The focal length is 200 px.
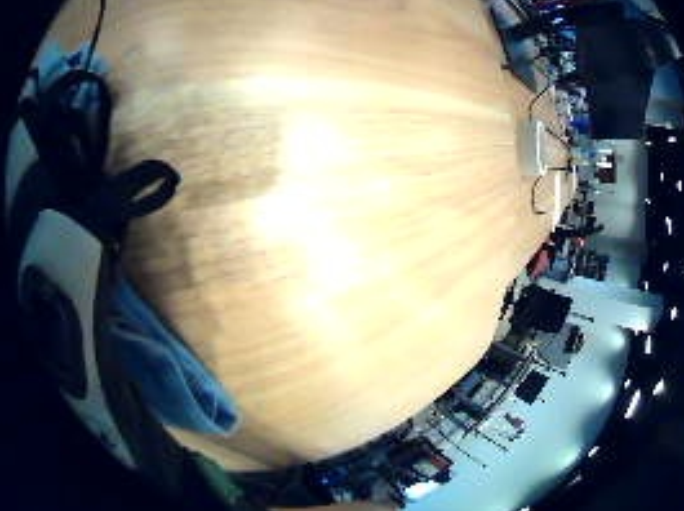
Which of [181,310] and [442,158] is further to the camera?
[442,158]

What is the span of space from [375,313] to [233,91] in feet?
0.617

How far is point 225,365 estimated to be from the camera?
13.0 cm

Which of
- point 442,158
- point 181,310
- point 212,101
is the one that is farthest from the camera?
point 442,158

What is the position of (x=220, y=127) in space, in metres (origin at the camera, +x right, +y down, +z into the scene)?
(-0.068, -0.066, 0.084)

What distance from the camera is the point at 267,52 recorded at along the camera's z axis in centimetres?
7.6

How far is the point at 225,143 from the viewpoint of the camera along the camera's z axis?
0.088 m

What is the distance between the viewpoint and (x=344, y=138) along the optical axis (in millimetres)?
116

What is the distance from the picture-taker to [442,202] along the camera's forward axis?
170 mm

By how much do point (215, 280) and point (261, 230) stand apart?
1.66 inches

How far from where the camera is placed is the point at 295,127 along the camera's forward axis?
0.332 ft

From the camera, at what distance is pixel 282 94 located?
9.0cm

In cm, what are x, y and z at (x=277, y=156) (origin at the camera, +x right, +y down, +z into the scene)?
(-3.9, -5.6, 10.3)

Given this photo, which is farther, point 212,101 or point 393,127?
point 393,127

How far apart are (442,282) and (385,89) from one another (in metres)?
0.192

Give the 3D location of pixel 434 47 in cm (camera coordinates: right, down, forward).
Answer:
(9.7, -21.0, 11.9)

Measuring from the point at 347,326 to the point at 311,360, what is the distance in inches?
1.59

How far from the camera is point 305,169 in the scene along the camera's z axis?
0.368 ft

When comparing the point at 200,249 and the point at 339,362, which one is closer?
the point at 200,249

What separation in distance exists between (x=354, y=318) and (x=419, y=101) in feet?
0.632

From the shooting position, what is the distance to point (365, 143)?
0.122 m

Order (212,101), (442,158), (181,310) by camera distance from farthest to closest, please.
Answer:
1. (442,158)
2. (181,310)
3. (212,101)

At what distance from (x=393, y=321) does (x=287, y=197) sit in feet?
0.462
